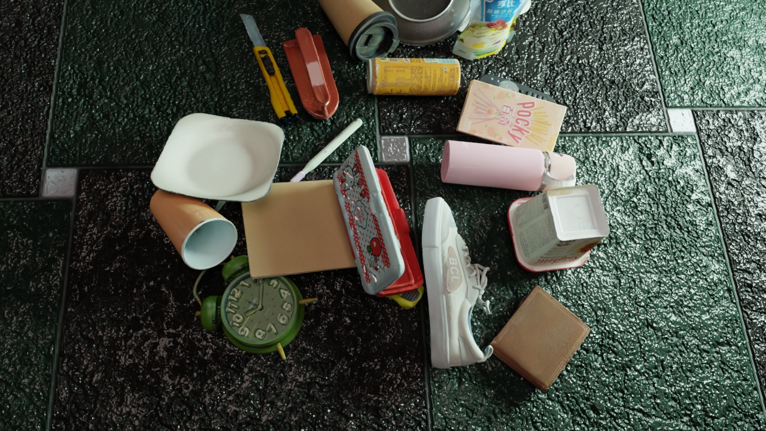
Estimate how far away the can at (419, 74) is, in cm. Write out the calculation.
Opposite edges: (366, 75), (460, 77)
Real size ≈ 15.1 cm
Size in the image = √((460 − 366)² + (77 − 75)²) = 94 px
Focal length ≈ 550 px
Depth = focal length × real size ÷ size in the image = 550 × 15.1 ÷ 94 = 88.4 cm
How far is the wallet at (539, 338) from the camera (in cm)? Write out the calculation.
Opposite edges: (565, 307), (515, 371)
Real size ≈ 11.8 cm
Size in the image = √((565 − 515)² + (371 − 307)²) = 81 px
Depth = focal length × real size ÷ size in the image = 550 × 11.8 ÷ 81 = 80.1 cm
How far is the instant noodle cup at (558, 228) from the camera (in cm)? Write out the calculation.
Opposite edges: (511, 239), (606, 218)
Real size ≈ 14.0 cm
Size in the image = √((606 − 511)² + (239 − 218)²) = 97 px
Depth = focal length × real size ÷ size in the image = 550 × 14.0 ÷ 97 = 79.4 cm
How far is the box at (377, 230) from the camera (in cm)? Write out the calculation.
Opposite edges: (356, 148), (397, 294)
Real size ≈ 20.8 cm
Size in the image = √((397 − 356)² + (294 − 148)²) = 152 px
Depth = focal length × real size ÷ size in the image = 550 × 20.8 ÷ 152 = 75.3 cm
